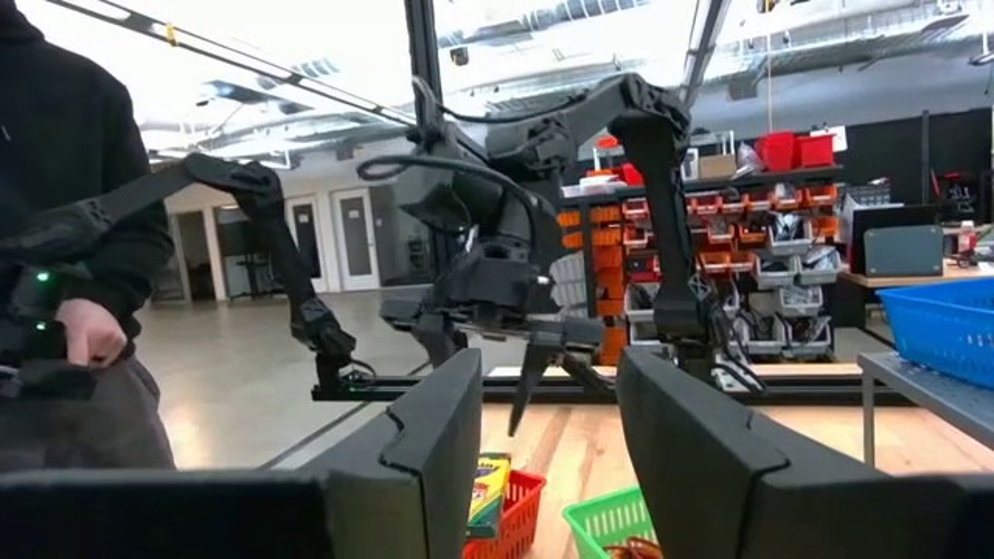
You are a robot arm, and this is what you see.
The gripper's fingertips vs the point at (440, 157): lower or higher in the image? The gripper's fingertips are lower in the image.
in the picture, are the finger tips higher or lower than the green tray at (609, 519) In the picture, the finger tips appear higher than the green tray at (609, 519).
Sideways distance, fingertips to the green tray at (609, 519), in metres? Probably 0.075 metres to the right.
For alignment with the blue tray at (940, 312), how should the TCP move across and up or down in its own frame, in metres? It's 0.310 metres to the right and 0.094 metres down in the gripper's frame.
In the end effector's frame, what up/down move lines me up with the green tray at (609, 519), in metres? Move the gripper 0.255 metres down.
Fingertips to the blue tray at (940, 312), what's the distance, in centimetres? Looks like 40.2 centimetres.
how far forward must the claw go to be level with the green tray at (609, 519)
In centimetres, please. Still 20.6 centimetres.
